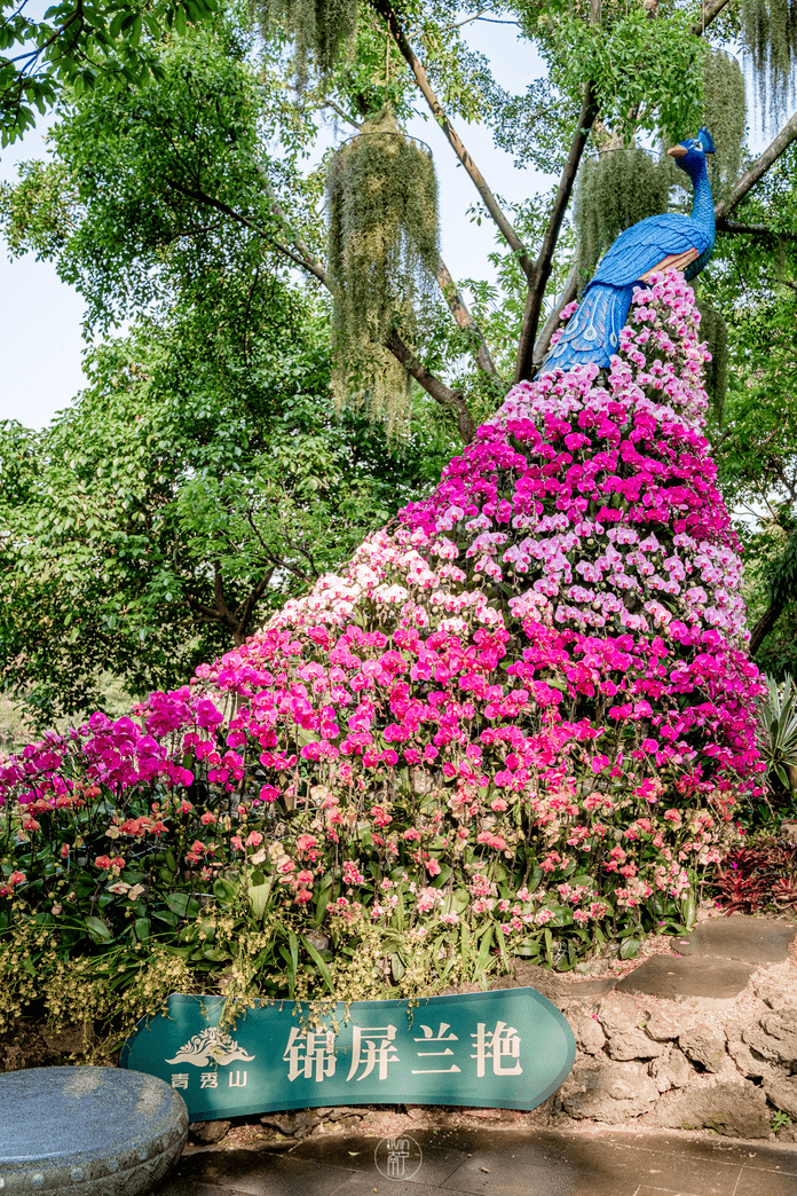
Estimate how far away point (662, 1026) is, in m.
3.18
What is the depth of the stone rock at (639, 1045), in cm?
317.8
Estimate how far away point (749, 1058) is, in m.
3.08
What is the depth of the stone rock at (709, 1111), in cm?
305.5
